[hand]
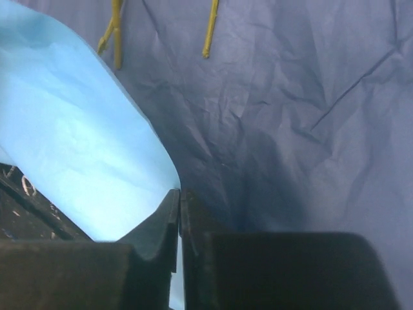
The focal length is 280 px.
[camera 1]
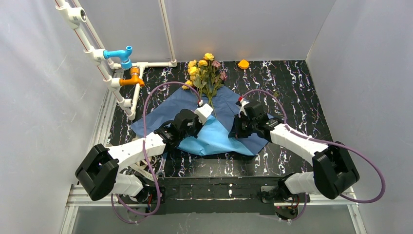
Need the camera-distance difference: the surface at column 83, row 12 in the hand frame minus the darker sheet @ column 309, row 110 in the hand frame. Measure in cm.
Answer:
About 5.5 centimetres
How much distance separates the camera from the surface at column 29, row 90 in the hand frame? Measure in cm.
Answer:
About 15.2 centimetres
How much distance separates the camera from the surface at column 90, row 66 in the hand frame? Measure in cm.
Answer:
About 13.6 centimetres
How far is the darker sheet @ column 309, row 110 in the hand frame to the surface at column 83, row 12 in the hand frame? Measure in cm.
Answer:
About 19.8 centimetres
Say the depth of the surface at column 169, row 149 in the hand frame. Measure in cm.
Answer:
About 22.3 centimetres
